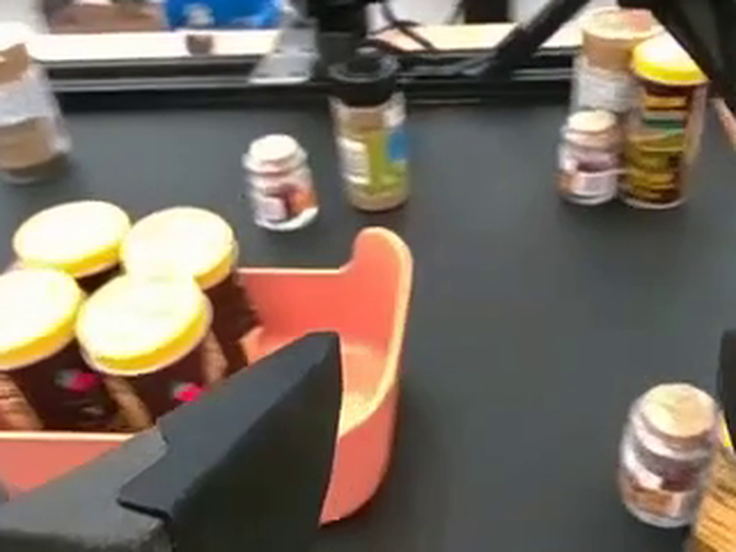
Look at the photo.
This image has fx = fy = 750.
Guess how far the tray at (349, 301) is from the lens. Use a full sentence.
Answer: Relative to the camera, the tray at (349, 301) sits at a depth of 42.1 cm.
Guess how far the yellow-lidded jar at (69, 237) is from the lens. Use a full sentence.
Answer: Relative to the camera, the yellow-lidded jar at (69, 237) sits at a depth of 34.5 cm.
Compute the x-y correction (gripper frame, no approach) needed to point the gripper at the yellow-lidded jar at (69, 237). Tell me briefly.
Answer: It's 19.1 cm to the left and 5.9 cm down.
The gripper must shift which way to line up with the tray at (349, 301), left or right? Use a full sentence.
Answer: To grasp the tray at (349, 301), the jaws have to slide left.
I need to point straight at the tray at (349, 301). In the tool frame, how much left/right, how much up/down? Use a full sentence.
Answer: It's 7.1 cm to the left and 11.9 cm down in the gripper's frame.
